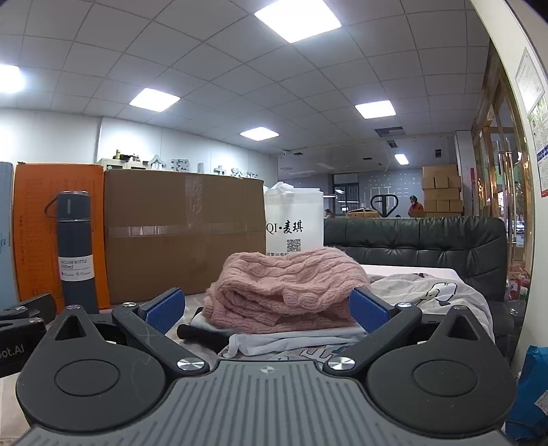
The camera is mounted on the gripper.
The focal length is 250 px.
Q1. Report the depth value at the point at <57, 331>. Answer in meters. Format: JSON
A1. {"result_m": 0.06}

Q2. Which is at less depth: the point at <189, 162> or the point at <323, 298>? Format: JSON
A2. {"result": "point at <323, 298>"}

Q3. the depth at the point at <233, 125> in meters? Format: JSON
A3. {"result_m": 4.42}

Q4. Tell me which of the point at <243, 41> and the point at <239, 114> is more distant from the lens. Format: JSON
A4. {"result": "point at <239, 114>"}

